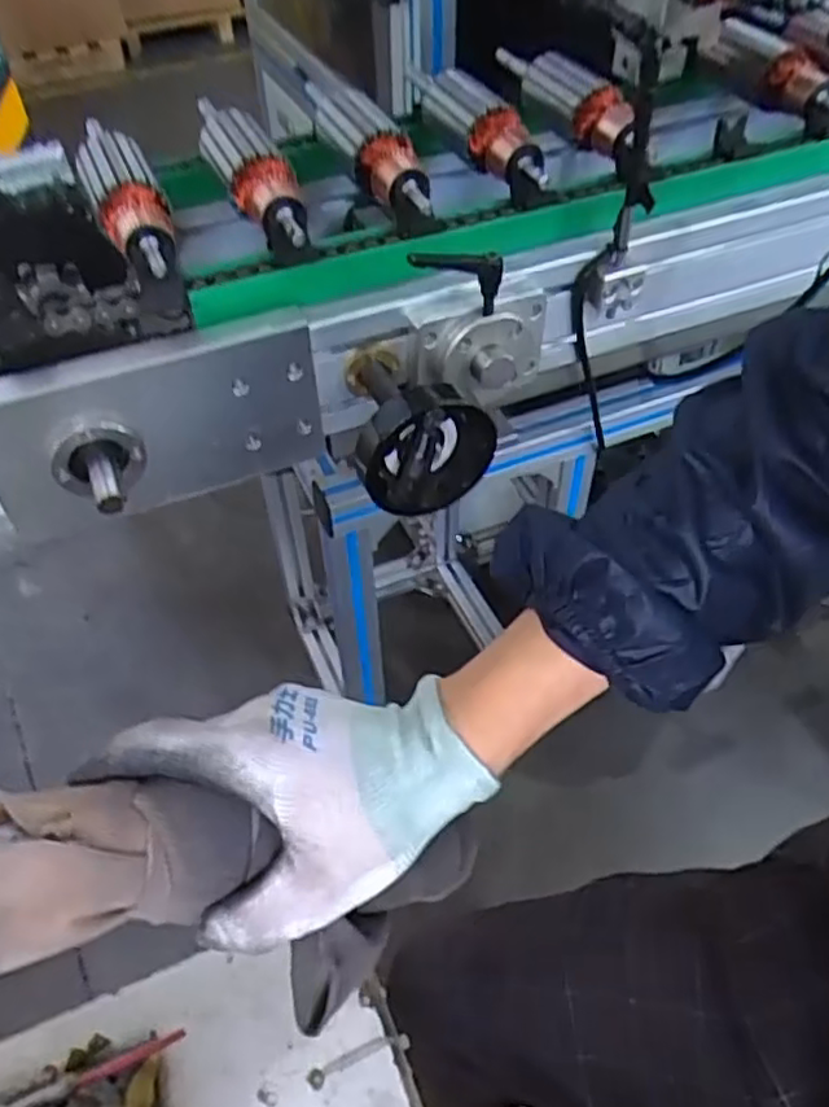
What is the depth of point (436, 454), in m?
0.516
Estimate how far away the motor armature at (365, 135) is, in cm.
59.3
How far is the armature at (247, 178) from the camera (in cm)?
56.3
